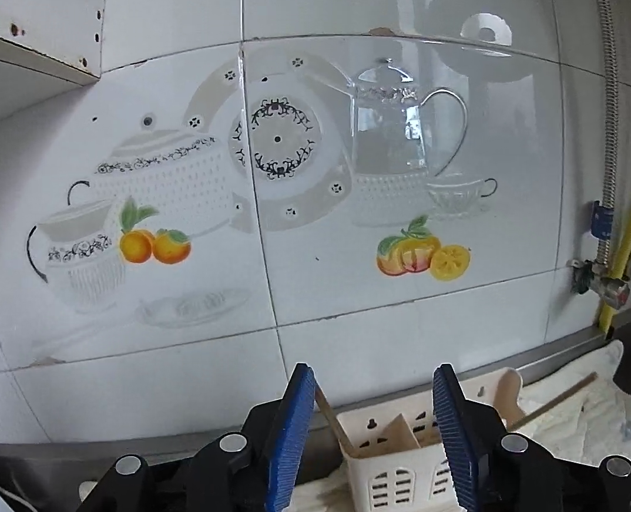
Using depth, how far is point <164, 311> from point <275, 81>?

21.5 cm

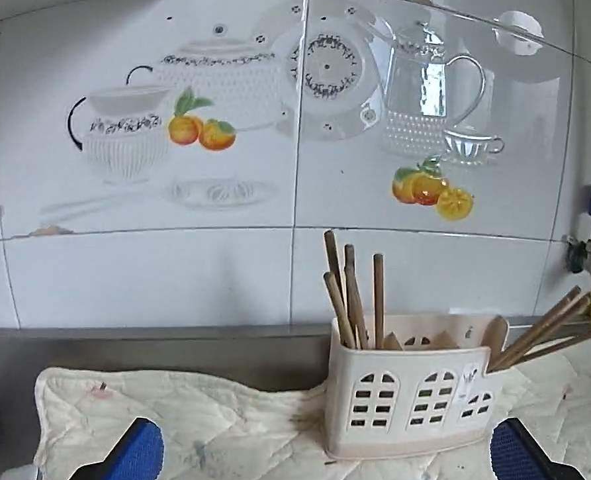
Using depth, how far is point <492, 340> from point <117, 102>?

46.3 cm

